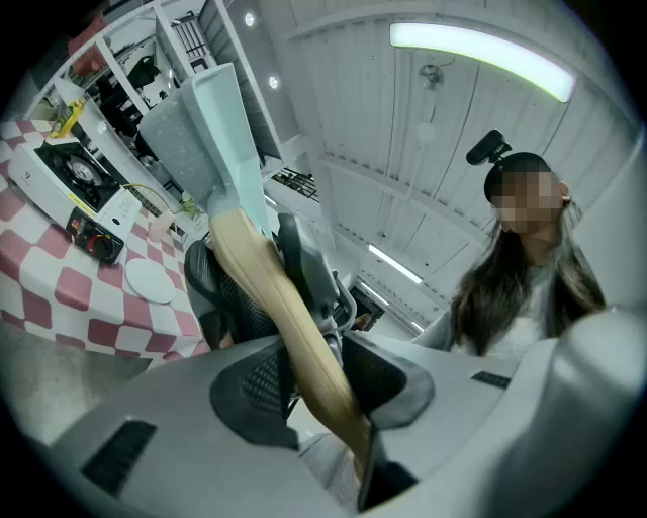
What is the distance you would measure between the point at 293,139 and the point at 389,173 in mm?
1555

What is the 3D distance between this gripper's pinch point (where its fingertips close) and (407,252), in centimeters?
331.6

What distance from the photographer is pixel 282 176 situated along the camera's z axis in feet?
15.71

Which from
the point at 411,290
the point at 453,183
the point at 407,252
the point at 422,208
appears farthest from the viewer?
the point at 411,290

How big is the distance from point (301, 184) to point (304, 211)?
96.5 centimetres

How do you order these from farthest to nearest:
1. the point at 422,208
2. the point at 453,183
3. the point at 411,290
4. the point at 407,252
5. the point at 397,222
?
the point at 411,290, the point at 407,252, the point at 397,222, the point at 422,208, the point at 453,183

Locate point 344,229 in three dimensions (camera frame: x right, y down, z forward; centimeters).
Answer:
(57.8, -84.4, 427.6)

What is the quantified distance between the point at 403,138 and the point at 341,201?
6.825ft

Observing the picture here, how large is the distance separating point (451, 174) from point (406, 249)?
5.895 feet

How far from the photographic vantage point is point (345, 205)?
3386mm

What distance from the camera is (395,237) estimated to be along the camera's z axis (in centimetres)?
288.5

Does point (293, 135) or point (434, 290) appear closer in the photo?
point (293, 135)

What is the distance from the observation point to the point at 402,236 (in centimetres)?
270.3

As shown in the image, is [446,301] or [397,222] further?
[446,301]

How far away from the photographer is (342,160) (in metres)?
2.32

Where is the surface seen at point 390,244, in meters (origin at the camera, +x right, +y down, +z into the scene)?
(1.393, -0.301, 3.028)

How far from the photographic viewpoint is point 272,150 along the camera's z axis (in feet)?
4.95

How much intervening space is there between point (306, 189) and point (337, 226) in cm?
186.8

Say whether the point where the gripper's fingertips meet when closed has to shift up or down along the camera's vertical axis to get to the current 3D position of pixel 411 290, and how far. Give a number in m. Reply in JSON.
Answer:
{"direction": "down", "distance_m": 0.815}

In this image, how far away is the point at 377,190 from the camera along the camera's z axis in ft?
7.70

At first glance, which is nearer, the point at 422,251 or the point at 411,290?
the point at 422,251

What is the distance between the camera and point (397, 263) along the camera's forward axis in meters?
2.80

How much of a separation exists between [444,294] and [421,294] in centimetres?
67.5

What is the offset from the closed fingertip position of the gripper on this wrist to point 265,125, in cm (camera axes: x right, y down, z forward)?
(-60.6, -141.2, 110.4)

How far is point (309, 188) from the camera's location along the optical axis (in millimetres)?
4950

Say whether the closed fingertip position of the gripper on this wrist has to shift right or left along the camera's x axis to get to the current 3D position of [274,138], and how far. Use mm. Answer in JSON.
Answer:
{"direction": "left", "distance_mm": 523}

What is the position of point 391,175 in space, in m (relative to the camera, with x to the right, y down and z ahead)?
(0.967, -1.188, 1.919)
